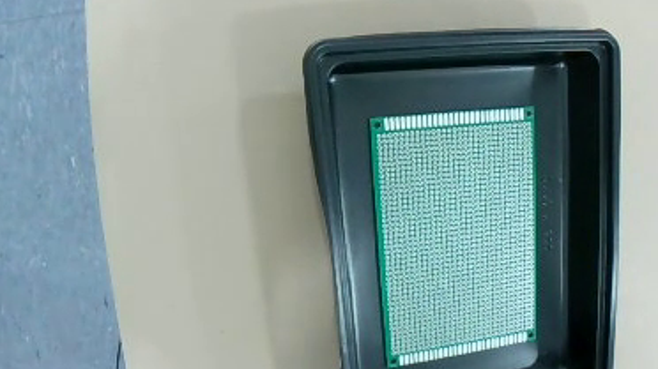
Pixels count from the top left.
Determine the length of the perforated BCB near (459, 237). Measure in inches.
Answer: 4.7in
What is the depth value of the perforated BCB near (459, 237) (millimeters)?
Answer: 296mm
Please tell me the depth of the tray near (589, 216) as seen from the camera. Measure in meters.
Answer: 0.290m
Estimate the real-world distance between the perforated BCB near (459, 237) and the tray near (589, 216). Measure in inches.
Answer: 2.5in
